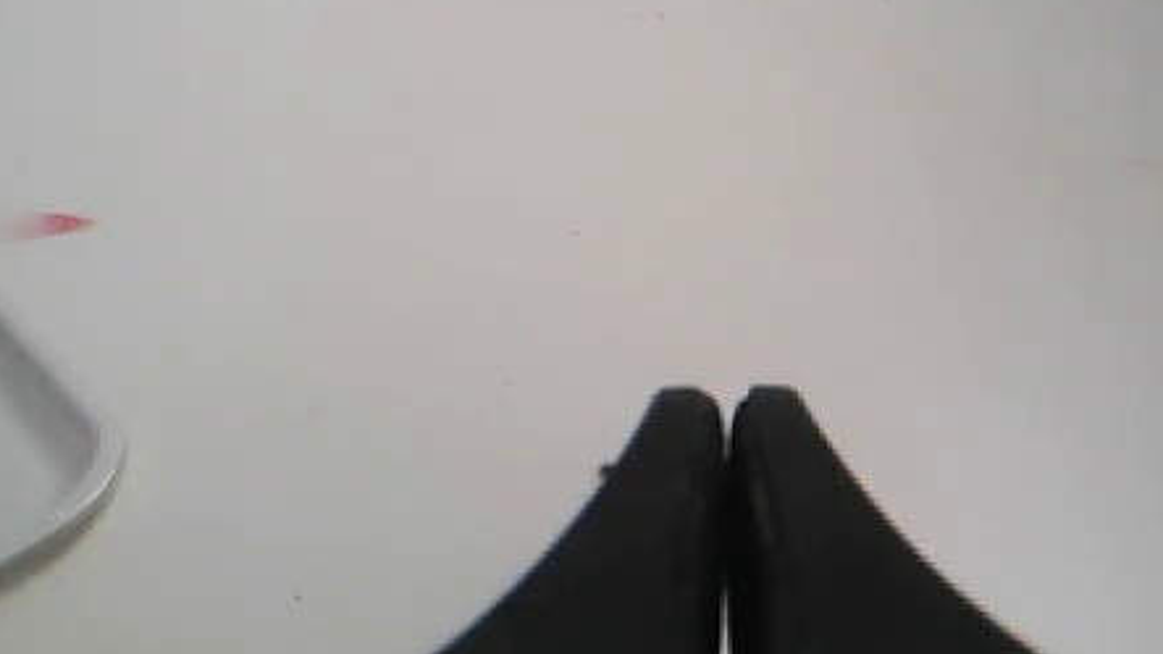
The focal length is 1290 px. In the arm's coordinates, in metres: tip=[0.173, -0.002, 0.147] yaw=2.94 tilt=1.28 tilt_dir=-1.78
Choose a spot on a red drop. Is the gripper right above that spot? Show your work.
Red drop: at (51, 224)
Going straight down, the gripper lands: below the picture
Error right in the picture ~ -0.229 m
Error up in the picture ~ 0.295 m
Picture right, in the arm's axes = (cos(yaw), sin(yaw)) = (cos(2.94), sin(2.94)) = (-0.980, 0.200)
Picture up, in the arm's axes = (-sin(yaw), cos(yaw)) = (-0.200, -0.980)
Move = error right * picture right + error up * picture up = -0.229 * (-0.980, 0.200) + 0.295 * (-0.200, -0.980) = (0.165, -0.335) m
New position = tip + move = (0.173, -0.002) + (0.165, -0.335) = (0.338, -0.337) m
Distance to move = sqrt(0.165**2 + (-0.335)**2) = 0.373 m
Lined up (within 0.02 m)? 0.373 >= 0.02, so no
